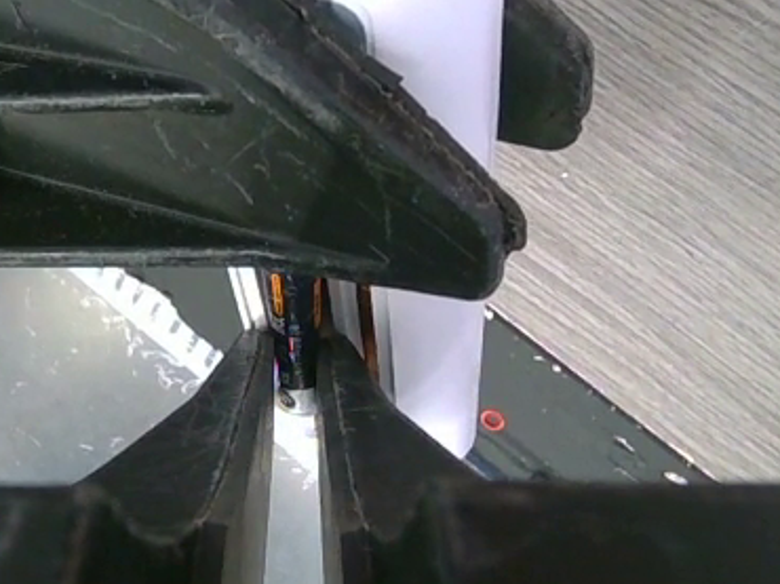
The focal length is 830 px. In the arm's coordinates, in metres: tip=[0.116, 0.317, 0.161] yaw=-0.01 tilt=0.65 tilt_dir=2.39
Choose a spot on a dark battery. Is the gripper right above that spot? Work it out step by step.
Dark battery: at (294, 296)
Where the gripper would land: (520, 129)
Error right in the image: about 0.006 m (measured in the arm's xy plane; from this camera angle, the point appears left of the landing spot)
Error up in the image: about 0.016 m (measured in the arm's xy plane; from this camera angle, the point appears below the landing spot)
Image right, in the arm's axes = (cos(yaw), sin(yaw)) = (cos(-0.01), sin(-0.01)) = (1.000, -0.010)
Image up, in the arm's axes = (-sin(yaw), cos(yaw)) = (0.010, 1.000)
Move = error right * image right + error up * image up = 0.006 * (1.000, -0.010) + 0.016 * (0.010, 1.000) = (0.006, 0.016) m
New position = tip + move = (0.116, 0.317) + (0.006, 0.016) = (0.122, 0.333) m
Distance to move = sqrt(0.006^2 + 0.016^2) = 0.017 m
Lined up (within 0.02 m)? 0.017 < 0.02, so yes
